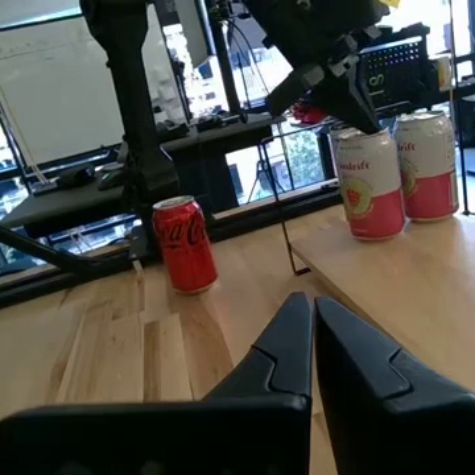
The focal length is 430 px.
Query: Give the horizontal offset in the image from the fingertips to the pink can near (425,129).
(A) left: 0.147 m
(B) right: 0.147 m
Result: B
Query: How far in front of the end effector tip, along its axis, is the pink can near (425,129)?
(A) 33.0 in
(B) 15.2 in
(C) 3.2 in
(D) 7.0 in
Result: B
